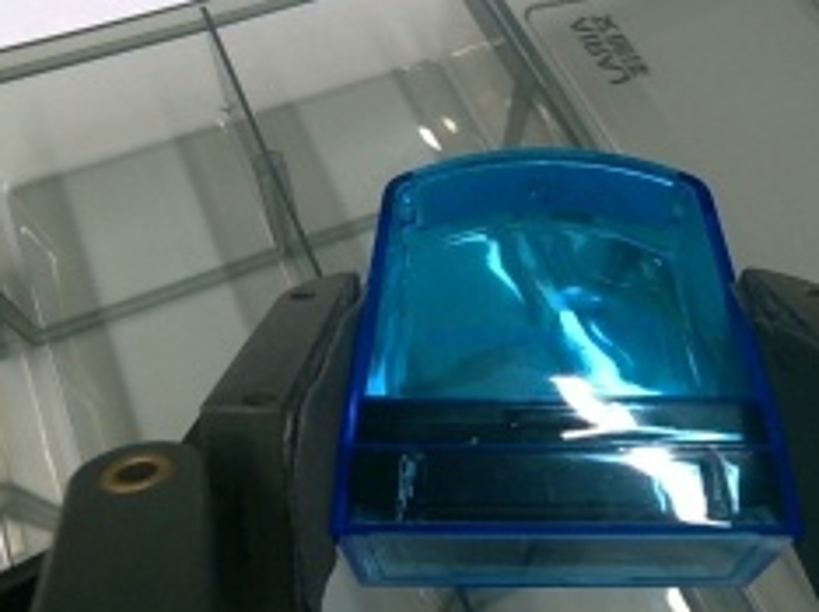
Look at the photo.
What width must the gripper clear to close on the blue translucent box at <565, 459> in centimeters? 4.7
